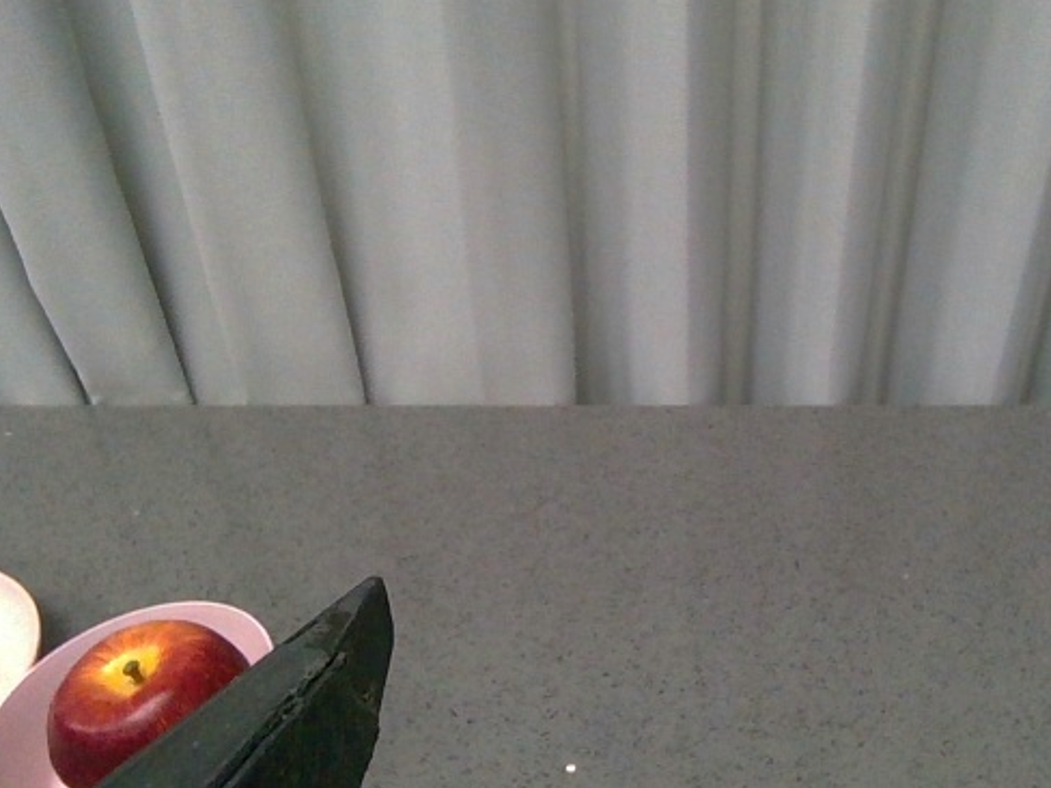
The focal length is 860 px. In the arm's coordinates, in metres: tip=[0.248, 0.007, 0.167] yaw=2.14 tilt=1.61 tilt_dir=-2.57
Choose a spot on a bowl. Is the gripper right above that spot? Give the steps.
Bowl: at (18, 778)
Spot straight below the gripper: below the image
Offset right in the image ≈ -0.298 m
Offset up in the image ≈ 0.175 m
Image right, in the arm's axes = (cos(yaw), sin(yaw)) = (cos(2.14), sin(2.14)) = (-0.539, 0.842)
Image up, in the arm's axes = (-sin(yaw), cos(yaw)) = (-0.842, -0.539)
Move = offset right * image right + offset up * image up = -0.298 * (-0.539, 0.842) + 0.175 * (-0.842, -0.539) = (0.013, -0.345) m
New position = tip + move = (0.248, 0.007) + (0.013, -0.345) = (0.261, -0.338) m
Distance to move = sqrt(0.013^2 + (-0.345)^2) = 0.345 m
Lined up (within 0.02 m)? 0.345 >= 0.02, so no
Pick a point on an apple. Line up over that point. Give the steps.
Apple: at (143, 677)
Spot straight below the gripper: below the image
Offset right in the image ≈ -0.229 m
Offset up in the image ≈ 0.181 m
Image right, in the arm's axes = (cos(yaw), sin(yaw)) = (cos(2.14), sin(2.14)) = (-0.539, 0.842)
Image up, in the arm's axes = (-sin(yaw), cos(yaw)) = (-0.842, -0.539)
Move = offset right * image right + offset up * image up = -0.229 * (-0.539, 0.842) + 0.181 * (-0.842, -0.539) = (-0.029, -0.290) m
New position = tip + move = (0.248, 0.007) + (-0.029, -0.290) = (0.219, -0.283) m
Distance to move = sqrt((-0.029)^2 + (-0.290)^2) = 0.291 m
Lined up before the move (within 0.02 m)? 0.291 >= 0.02, so no
